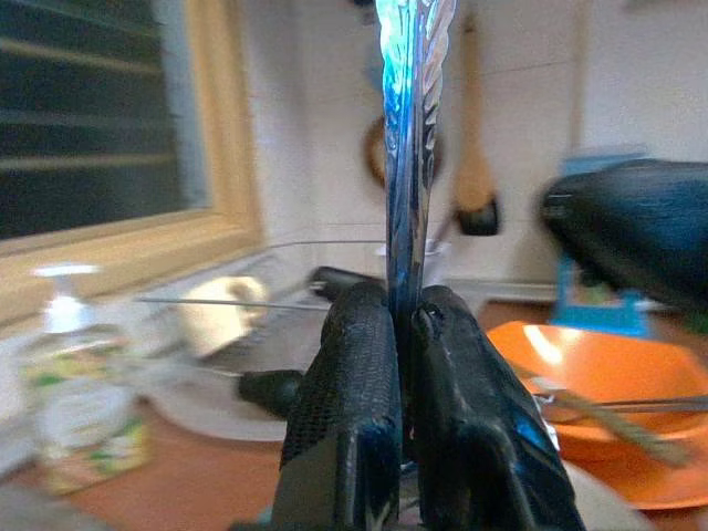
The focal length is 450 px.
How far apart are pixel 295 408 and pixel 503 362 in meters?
0.034

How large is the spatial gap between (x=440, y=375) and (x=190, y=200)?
0.703 meters

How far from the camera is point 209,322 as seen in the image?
0.492 meters

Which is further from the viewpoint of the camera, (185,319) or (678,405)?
(185,319)

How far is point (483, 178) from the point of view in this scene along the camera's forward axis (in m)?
0.685

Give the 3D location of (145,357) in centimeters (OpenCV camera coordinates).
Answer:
(-25.2, 10.7, 53.1)

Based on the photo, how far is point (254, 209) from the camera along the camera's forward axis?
73.9cm

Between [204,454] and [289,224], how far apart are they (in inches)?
18.93

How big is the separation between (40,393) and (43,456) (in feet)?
0.174

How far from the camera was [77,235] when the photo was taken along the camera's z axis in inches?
21.08

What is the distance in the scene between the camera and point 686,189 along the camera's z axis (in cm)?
9.0

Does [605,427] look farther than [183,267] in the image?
No

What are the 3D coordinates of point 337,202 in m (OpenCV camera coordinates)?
(-0.037, -0.123, 0.857)

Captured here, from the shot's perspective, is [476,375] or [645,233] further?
[645,233]

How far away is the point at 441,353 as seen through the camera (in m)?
0.069

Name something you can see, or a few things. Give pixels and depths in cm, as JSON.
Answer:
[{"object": "thin shiny metal utensil", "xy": [408, 133], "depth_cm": 8.3}]

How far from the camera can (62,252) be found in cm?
50.1

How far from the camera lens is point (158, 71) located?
64.3 cm
